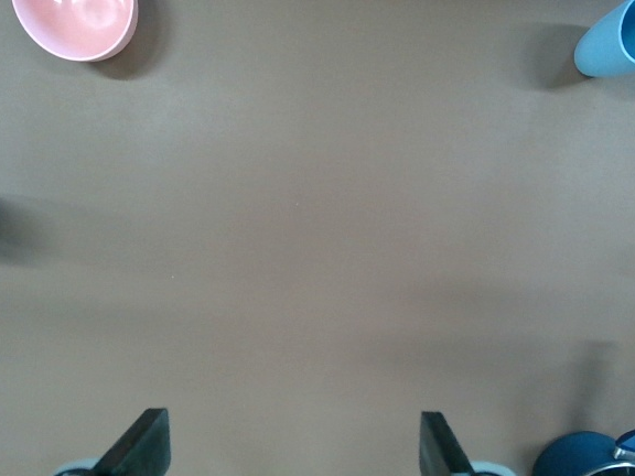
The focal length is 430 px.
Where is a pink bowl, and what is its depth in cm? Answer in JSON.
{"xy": [77, 30], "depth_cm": 51.8}
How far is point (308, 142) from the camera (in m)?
0.56
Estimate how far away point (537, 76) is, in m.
0.55
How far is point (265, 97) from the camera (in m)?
0.55
